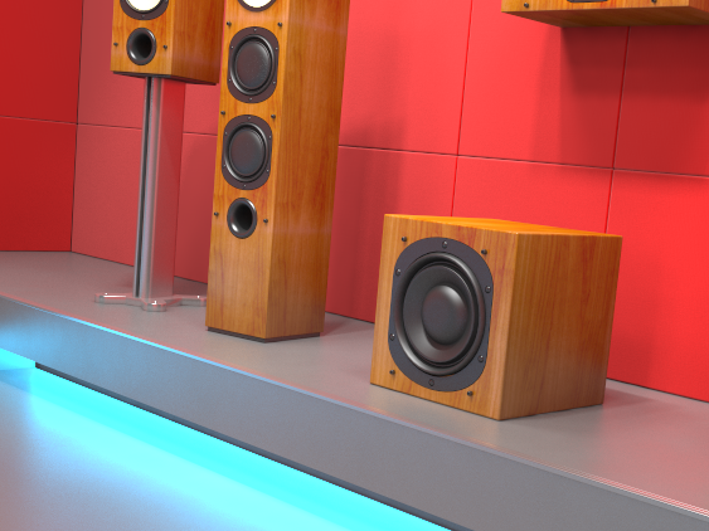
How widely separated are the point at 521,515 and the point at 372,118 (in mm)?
1651

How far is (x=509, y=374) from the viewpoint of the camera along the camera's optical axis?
210 cm

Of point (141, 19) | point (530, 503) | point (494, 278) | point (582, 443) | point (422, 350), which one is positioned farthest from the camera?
point (141, 19)

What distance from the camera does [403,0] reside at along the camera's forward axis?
3.14 meters

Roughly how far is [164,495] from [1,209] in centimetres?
229

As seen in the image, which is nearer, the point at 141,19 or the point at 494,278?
the point at 494,278

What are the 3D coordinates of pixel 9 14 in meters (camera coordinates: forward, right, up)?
(4.22, -1.25, 0.91)

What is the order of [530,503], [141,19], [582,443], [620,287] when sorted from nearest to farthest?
[530,503], [582,443], [620,287], [141,19]

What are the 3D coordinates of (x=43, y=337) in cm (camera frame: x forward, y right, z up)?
(302, -82, -19)

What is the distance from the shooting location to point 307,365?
2.51 meters

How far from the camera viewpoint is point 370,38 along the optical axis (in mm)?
3238

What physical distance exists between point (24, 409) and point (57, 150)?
1709mm

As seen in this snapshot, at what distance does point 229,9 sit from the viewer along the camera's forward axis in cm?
278

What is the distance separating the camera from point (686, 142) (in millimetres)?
2482

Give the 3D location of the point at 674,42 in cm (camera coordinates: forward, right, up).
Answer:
(251, 72, 51)

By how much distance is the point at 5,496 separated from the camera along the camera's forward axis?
7.30 feet

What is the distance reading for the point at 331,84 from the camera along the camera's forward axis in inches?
111

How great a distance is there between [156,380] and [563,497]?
117 cm

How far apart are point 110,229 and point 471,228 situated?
2421 millimetres

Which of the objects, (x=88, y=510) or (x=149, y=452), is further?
(x=149, y=452)

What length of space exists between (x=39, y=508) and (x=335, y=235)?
1.42 meters

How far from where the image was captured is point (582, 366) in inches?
88.9

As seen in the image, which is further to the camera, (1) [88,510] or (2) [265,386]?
(2) [265,386]
